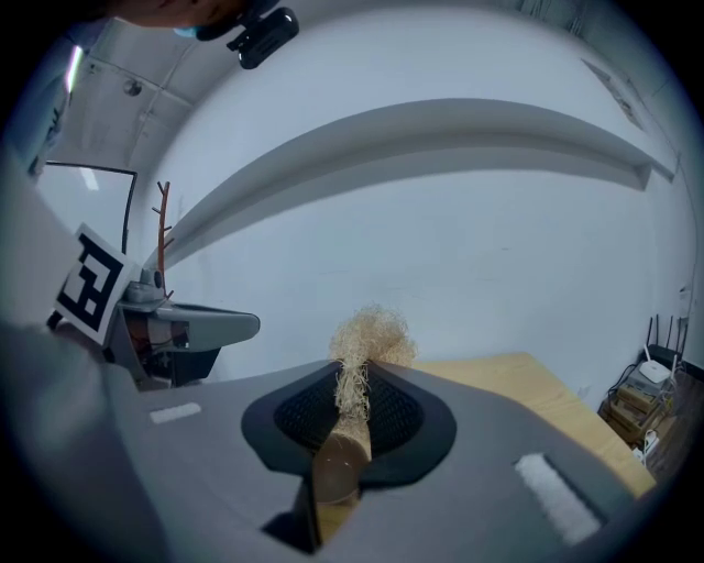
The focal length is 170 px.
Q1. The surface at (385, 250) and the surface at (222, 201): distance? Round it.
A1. Approximately 80 centimeters.

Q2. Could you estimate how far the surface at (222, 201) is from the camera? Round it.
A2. Approximately 64 centimeters.

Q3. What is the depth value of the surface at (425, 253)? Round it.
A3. Approximately 44 centimeters.

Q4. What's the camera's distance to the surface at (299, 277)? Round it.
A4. Approximately 58 centimeters.

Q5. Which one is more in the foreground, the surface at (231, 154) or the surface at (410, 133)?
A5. The surface at (410, 133).

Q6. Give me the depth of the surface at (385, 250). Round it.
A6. Approximately 48 centimeters.

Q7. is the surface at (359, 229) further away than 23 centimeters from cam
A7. Yes.

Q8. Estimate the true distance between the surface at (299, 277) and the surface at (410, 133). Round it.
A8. Approximately 61 centimeters.

